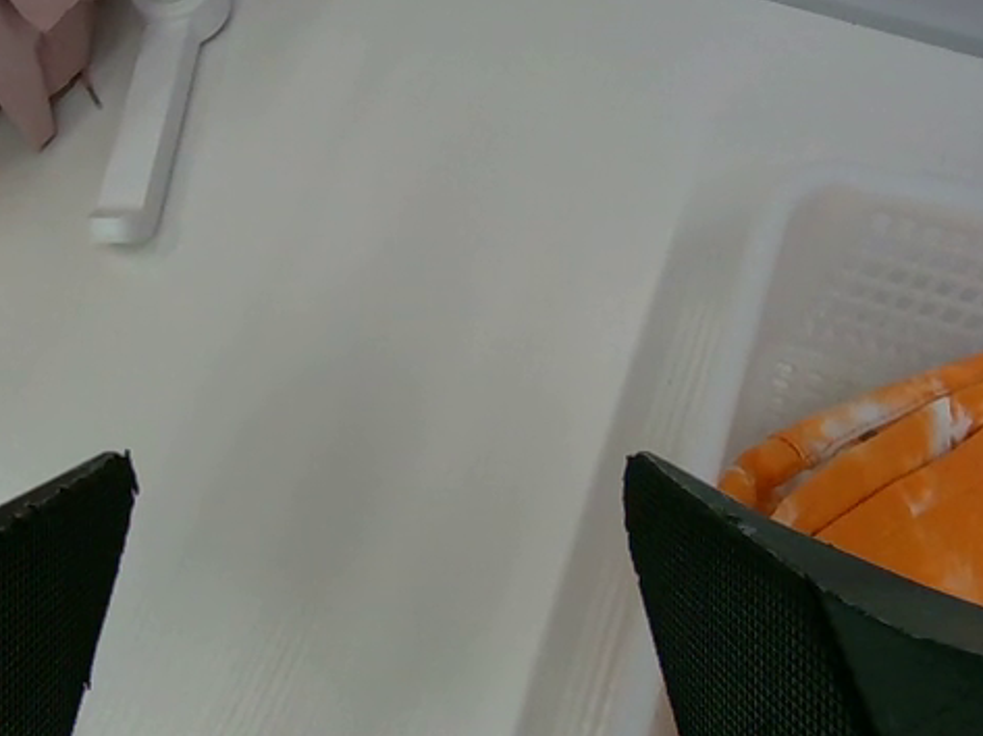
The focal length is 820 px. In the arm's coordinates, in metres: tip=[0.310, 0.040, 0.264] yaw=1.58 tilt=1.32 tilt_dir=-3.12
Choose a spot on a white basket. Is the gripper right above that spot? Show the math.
White basket: pixel (880, 279)
Going straight down, the gripper lands at: (403, 637)
Offset right in the image ~ 0.219 m
Offset up in the image ~ 0.144 m
Image right, in the arm's axes = (cos(yaw), sin(yaw)) = (cos(1.58), sin(1.58)) = (-0.009, 1.000)
Image up, in the arm's axes = (-sin(yaw), cos(yaw)) = (-1.000, -0.009)
Move = offset right * image right + offset up * image up = 0.219 * (-0.009, 1.000) + 0.144 * (-1.000, -0.009) = (-0.146, 0.218) m
New position = tip + move = (0.310, 0.040) + (-0.146, 0.218) = (0.164, 0.258) m
Distance to move = sqrt((-0.146)**2 + 0.218**2) = 0.262 m
Lined up (within 0.02 m)? 0.262 >= 0.02, so no
